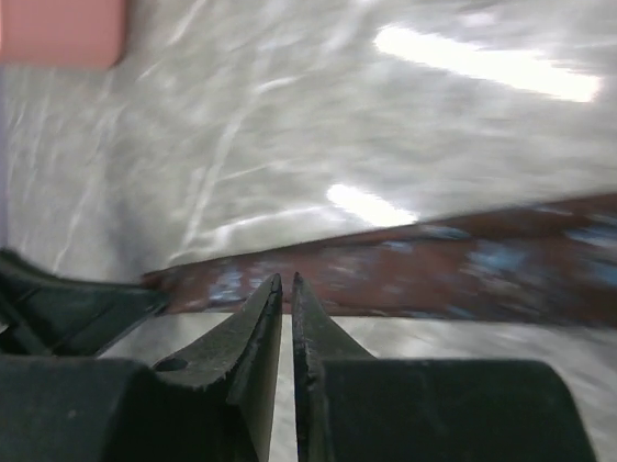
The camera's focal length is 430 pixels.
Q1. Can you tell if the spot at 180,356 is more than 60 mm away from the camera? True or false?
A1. True.

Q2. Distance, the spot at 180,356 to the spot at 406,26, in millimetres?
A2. 163 mm.

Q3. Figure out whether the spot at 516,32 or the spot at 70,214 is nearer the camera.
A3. The spot at 516,32.

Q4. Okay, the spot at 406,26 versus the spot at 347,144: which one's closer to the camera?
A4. The spot at 406,26.

